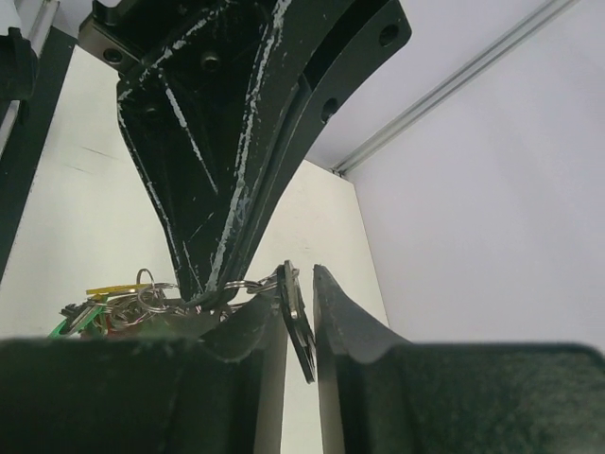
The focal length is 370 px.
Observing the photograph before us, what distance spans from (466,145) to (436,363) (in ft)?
2.875

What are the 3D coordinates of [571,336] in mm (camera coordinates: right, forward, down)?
(428, 583, 167)

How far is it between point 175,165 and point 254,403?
102 mm

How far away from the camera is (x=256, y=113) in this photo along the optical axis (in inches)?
4.42

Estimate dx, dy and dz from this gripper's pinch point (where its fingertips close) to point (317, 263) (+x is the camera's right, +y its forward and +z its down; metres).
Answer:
(0.030, 0.621, 0.048)

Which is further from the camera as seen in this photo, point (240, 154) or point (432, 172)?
point (432, 172)

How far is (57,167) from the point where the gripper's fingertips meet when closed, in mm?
483

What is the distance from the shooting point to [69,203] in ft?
1.563

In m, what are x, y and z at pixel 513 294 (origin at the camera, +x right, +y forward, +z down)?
(0.380, 0.661, 0.114)

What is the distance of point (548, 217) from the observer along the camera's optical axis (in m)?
0.649

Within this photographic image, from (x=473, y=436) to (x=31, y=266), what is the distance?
0.503 meters

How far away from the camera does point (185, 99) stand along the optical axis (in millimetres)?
131

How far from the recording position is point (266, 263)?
66.9 centimetres

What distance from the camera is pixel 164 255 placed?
0.535 m

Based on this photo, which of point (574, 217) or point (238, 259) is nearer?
point (238, 259)

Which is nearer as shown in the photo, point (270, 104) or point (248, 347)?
point (248, 347)

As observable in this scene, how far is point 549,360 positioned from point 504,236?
0.758 meters

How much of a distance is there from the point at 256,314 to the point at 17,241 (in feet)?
1.474

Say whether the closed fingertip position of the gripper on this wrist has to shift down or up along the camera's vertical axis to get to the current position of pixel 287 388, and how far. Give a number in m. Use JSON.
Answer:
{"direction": "down", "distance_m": 0.227}

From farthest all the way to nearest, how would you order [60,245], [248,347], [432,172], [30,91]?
[432,172], [60,245], [30,91], [248,347]

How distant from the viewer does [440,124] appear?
876mm

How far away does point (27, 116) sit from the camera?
0.495m

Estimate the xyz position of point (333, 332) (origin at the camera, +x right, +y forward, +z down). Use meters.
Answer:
(0.007, 0.084, 0.023)

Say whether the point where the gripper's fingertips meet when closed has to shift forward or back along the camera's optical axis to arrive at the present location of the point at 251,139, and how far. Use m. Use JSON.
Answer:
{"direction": "back", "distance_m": 0.035}

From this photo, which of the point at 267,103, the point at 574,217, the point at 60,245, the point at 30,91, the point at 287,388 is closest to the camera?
the point at 267,103

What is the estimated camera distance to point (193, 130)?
128 millimetres

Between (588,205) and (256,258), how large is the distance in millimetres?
568
